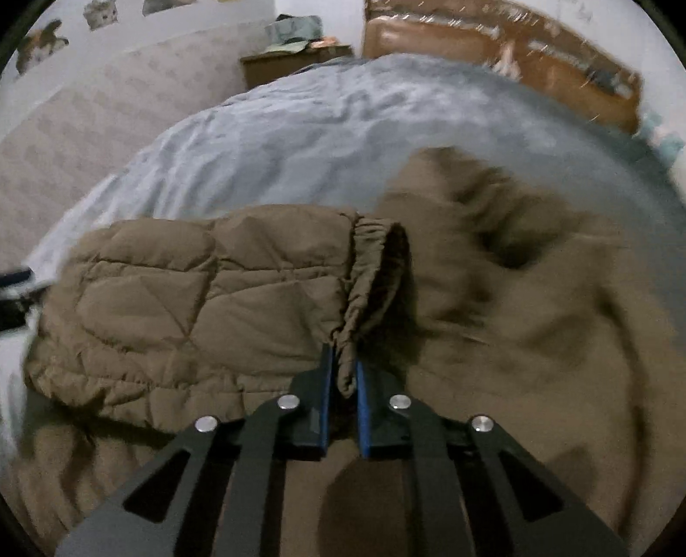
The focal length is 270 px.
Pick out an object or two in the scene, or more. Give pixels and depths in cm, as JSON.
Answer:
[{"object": "brown quilted puffer jacket", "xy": [516, 342], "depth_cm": 13.1}, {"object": "grey-blue fleece blanket", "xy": [297, 138], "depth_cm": 38.5}]

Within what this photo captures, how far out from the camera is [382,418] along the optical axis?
2.75 inches

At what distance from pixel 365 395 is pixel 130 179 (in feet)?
1.859

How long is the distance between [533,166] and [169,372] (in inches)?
22.26

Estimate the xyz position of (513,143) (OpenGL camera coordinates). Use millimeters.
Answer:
(358, 285, -429)

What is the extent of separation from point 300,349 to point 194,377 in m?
0.056

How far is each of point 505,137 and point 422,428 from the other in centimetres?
61.7

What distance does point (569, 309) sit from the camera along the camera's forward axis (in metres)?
0.119

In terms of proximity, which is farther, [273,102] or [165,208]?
[273,102]

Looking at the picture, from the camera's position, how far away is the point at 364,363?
3.77 inches

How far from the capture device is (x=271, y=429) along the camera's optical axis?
0.201 ft

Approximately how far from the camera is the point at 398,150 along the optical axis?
0.362 m

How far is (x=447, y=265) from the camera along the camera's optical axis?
0.145m

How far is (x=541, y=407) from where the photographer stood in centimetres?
10.6

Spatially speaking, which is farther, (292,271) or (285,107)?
(285,107)

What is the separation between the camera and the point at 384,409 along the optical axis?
73 mm

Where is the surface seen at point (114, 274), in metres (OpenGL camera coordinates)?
(-0.148, 0.003, -0.128)

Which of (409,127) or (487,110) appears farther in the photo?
(487,110)
